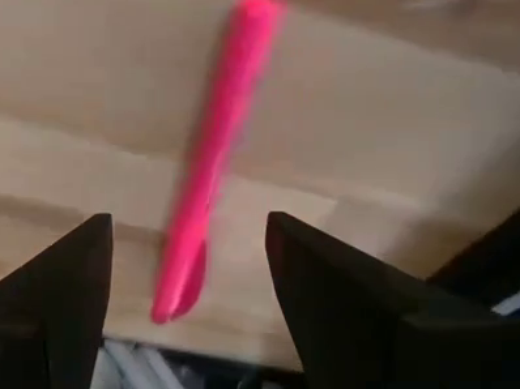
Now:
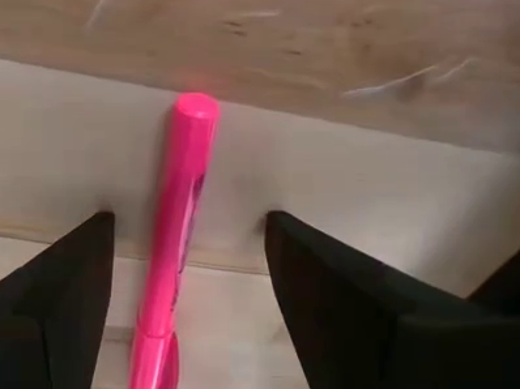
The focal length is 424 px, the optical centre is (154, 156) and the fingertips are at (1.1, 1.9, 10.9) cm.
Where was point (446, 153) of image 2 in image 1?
[493, 77]
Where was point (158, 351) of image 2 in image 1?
[187, 259]
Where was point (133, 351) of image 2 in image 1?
[163, 256]
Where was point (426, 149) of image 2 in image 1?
[474, 70]
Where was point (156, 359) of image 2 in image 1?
[183, 266]
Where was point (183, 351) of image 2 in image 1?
[212, 258]
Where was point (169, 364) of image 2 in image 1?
[195, 272]
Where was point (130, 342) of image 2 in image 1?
[161, 247]
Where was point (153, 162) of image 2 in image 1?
[208, 63]
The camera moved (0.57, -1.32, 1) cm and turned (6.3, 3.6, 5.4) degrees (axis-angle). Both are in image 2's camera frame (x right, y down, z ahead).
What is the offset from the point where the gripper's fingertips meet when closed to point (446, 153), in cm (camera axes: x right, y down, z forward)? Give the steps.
Same point in image 1: (493, 77)
Lens distortion: small
With the camera's turn undone = (493, 77) rotated by (-6.3, -3.6, -5.4) degrees = (440, 99)
Parallax in y = 99 - 153 = -54 px
Pixels from centre = 99 - 156 = -57 px
Depth = (focal length · move down - pixels from centre · move ahead) / parallax = (424 · (-1.32) - (-57) · 1) / (-54) = (-559.68 - (-57)) / (-54) = -502.68 / (-54) = 9.3 cm
Right of the camera = (x - centre x) · depth / focal length = (446 - 154) · 9.3 / 424 = 6.4 cm
Down from the camera = (y - centre y) · depth / focal length = (153 - 156) · 9.3 / 424 = -0.1 cm
Offset = (right, down, depth) - fingertips = (6.4, -0.1, 9.3) - (1.1, 1.9, 10.9) = (5.3, -2.0, -1.6) cm
Between the fingers? no
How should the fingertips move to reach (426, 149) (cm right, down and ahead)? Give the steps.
Same point in image 1: (474, 70)
Lens distortion: small
With the camera's turn undone = (474, 70) rotated by (-6.3, -3.6, -5.4) degrees = (422, 94)
Parallax in y = 94 - 149 = -55 px
Pixels from centre = 94 - 156 = -62 px
Depth = (focal length · move down - pixels from centre · move ahead) / parallax = (424 · (-1.32) - (-62) · 1) / (-55) = (-559.68 - (-62)) / (-55) = -497.68 / (-55) = 9.0 cm
Right of the camera = (x - centre x) · depth / focal length = (426 - 154) · 9.0 / 424 = 5.8 cm
Down from the camera = (y - centre y) · depth / focal length = (149 - 156) · 9.0 / 424 = -0.1 cm
Offset = (right, down, depth) - fingertips = (5.8, -0.1, 9.0) - (1.1, 1.9, 10.9) = (4.7, -2.0, -1.9) cm
Between the fingers? no
